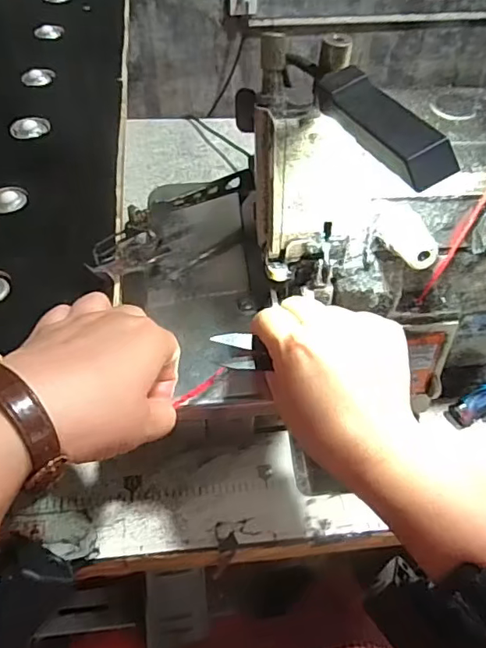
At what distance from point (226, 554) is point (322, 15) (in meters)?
1.88

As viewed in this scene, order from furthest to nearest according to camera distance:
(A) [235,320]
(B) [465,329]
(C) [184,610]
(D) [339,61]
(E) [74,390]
(C) [184,610] > (B) [465,329] > (A) [235,320] > (D) [339,61] > (E) [74,390]

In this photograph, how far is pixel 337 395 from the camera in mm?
274

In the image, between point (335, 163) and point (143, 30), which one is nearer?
point (335, 163)

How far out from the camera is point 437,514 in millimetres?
251

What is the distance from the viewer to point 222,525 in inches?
15.10

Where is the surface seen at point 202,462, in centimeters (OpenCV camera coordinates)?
(-3.1, 10.7, 41.1)

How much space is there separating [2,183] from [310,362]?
32.3 cm

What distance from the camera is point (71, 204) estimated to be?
0.42 meters

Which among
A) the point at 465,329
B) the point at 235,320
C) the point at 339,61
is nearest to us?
the point at 339,61

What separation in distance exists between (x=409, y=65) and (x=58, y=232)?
6.613ft

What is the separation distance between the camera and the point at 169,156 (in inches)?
25.24

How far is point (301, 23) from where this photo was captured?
1.79 m

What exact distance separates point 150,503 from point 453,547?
223mm

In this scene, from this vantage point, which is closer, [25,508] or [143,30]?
[25,508]

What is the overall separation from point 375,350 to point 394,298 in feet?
0.20

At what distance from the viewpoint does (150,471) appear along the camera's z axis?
406 mm

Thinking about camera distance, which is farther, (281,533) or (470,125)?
(281,533)

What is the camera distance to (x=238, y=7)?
166.5 centimetres

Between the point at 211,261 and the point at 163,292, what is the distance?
0.05 meters

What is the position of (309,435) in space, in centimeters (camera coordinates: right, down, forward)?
(3.6, 6.0, 28.4)

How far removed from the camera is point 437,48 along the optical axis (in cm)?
198.0

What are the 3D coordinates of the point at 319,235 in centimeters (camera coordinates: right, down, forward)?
(4.6, -5.3, 31.4)
